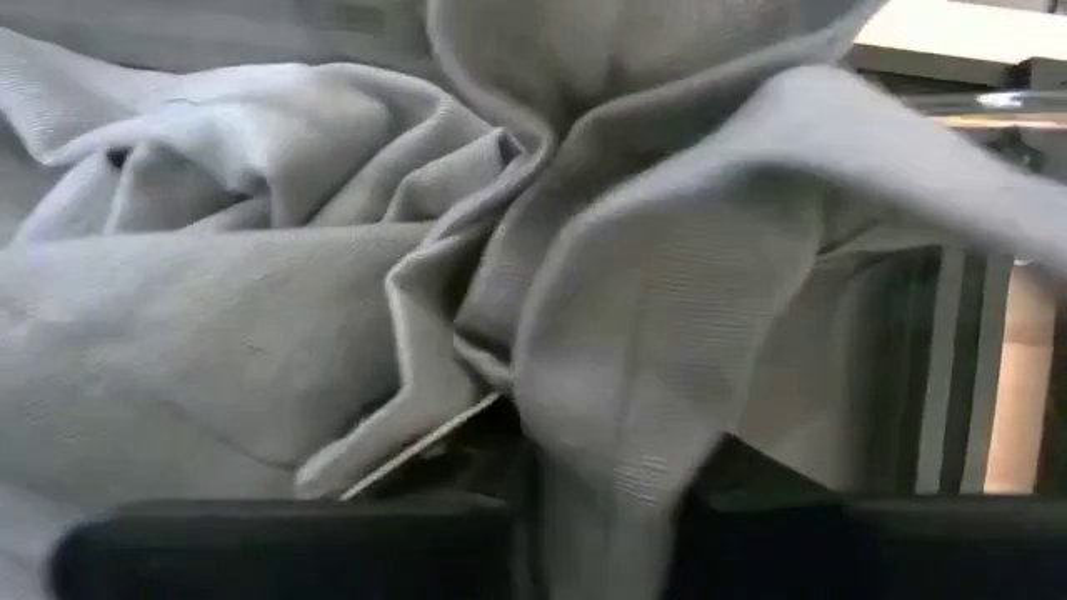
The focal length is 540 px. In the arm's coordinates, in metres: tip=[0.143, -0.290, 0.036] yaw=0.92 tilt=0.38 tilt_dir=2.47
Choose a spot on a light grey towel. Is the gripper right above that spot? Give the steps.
Light grey towel: pixel (335, 317)
Where the gripper would land: (585, 393)
Gap right in the picture: about -0.047 m
Gap up in the picture: about 0.014 m
Picture right, in the arm's axes = (cos(yaw), sin(yaw)) = (cos(0.92), sin(0.92)) = (0.606, 0.796)
Picture up, in the arm's axes = (-sin(yaw), cos(yaw)) = (-0.796, 0.606)
Move = gap right * picture right + gap up * picture up = -0.047 * (0.606, 0.796) + 0.014 * (-0.796, 0.606) = (-0.040, -0.029) m
Goal = tip + move = (0.143, -0.290) + (-0.040, -0.029) = (0.103, -0.319) m
Length of the move = sqrt((-0.040)^2 + (-0.029)^2) = 0.049 m
Lined up (within 0.02 m)? 0.049 >= 0.02, so no
